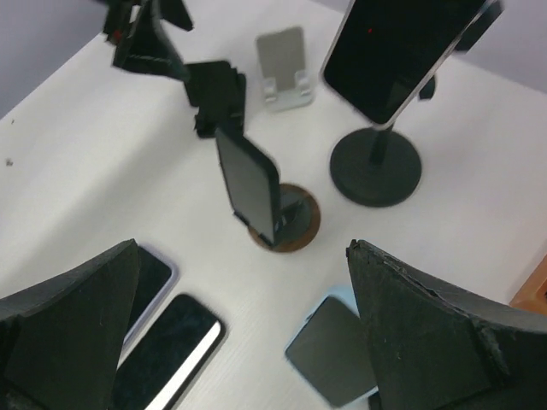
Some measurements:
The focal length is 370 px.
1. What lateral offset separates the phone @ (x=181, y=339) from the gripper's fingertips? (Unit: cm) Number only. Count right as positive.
-7.2
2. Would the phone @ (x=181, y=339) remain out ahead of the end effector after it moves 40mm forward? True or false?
True
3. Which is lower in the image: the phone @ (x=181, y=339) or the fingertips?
The phone @ (x=181, y=339)
